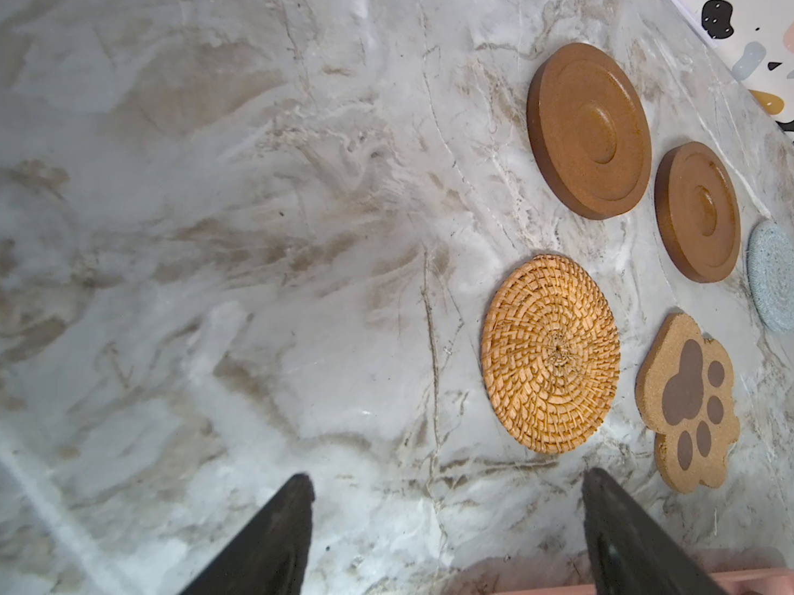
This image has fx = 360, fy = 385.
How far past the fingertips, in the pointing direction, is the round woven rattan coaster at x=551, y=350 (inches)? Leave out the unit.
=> 4.3
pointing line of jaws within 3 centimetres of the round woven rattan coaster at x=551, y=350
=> No.
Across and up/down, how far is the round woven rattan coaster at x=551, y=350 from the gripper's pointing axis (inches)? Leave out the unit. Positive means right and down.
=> [2.4, 1.5]
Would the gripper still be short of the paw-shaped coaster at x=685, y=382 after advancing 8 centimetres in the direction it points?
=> Yes.
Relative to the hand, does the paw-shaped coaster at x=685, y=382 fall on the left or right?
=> right
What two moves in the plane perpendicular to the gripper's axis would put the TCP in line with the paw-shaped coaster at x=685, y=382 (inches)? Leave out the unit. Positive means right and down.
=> [7.0, 3.7]
